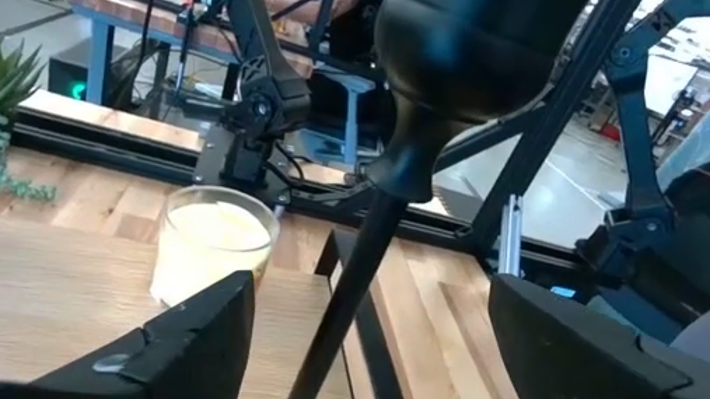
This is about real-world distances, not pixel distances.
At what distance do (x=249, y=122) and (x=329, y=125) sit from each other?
5.026 feet

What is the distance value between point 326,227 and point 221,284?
20.47 inches

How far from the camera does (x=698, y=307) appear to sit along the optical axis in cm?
162.0

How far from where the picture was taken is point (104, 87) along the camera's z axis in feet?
5.056

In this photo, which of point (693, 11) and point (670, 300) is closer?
point (693, 11)

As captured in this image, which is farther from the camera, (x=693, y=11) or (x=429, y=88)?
(x=693, y=11)

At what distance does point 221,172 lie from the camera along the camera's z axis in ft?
1.941

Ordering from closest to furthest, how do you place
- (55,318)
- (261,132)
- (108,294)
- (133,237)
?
(55,318)
(108,294)
(133,237)
(261,132)

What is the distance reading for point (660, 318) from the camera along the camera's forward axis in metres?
1.571

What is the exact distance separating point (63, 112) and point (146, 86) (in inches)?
80.33

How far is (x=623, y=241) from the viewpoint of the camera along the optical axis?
29.39 inches

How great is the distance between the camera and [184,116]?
2.392 meters

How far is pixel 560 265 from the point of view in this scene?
73.8cm

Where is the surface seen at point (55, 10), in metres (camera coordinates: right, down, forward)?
(-2.566, -1.618, 3.805)

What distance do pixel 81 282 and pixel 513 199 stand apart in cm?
57.6

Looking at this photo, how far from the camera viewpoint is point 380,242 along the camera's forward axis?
0.079 meters

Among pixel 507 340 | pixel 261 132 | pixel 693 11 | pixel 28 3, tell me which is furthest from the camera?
pixel 28 3

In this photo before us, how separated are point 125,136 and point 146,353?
1.987ft

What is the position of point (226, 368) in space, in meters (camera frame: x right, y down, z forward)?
(-0.025, 0.032, 0.084)

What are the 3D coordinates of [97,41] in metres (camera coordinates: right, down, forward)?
(-0.826, -0.507, 1.429)

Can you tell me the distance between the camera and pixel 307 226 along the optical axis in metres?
0.602

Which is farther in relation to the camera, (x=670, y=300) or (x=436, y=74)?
(x=670, y=300)

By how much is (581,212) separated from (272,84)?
3736mm
